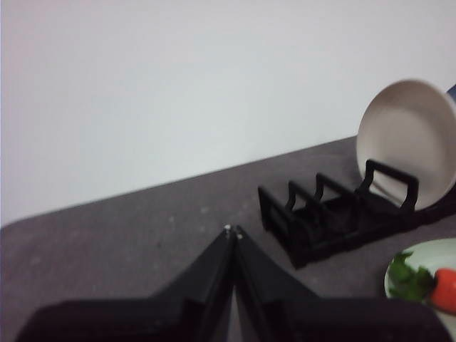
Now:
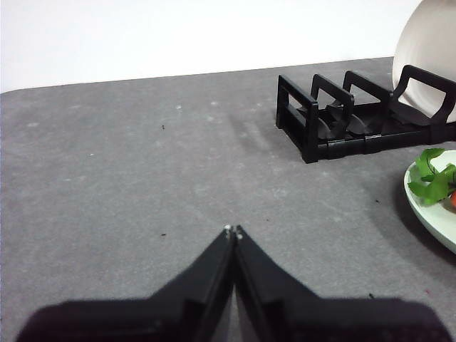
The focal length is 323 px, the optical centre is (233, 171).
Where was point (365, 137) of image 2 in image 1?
[344, 236]
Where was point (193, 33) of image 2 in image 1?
[178, 145]
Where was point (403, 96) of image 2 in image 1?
[373, 184]
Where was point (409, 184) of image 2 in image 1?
[389, 288]
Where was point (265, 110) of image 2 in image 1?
[251, 211]
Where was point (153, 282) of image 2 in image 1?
out of view
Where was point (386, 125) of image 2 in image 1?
[362, 219]
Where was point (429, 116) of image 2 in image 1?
[398, 205]
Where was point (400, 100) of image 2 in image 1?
[370, 188]
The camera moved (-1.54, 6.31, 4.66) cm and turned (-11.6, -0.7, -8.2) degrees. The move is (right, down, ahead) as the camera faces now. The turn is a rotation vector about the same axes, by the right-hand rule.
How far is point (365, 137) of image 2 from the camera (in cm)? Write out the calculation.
Match in image 1: (344, 236)
Lens distortion: small
Corrected for the turn = (344, 236) rotated by (11.6, 0.7, 8.2) degrees = (340, 185)
Parallax in y = 185 − 137 = 48 px
Pixels from centre = 185 − 171 = 14 px
Depth = (focal length × move down − pixels from centre × move ahead) / parallax = (323 × 6.31 − 14 × 4.66) / 48 = (2038.13 − 65.24) / 48 = 1972.89 / 48 = 41.1 cm
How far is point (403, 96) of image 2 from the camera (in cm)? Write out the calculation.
Match in image 1: (373, 184)
Lens distortion: small
Corrected for the turn = (373, 184) rotated by (11.6, 0.7, 8.2) degrees = (380, 139)
Parallax in y = 139 − 96 = 43 px
Pixels from centre = 139 − 171 = -32 px
Depth = (focal length × move down − pixels from centre × move ahead) / parallax = (323 × 6.31 − (-32) × 4.66) / 43 = (2038.13 − (-149.12)) / 43 = 2187.25 / 43 = 50.9 cm
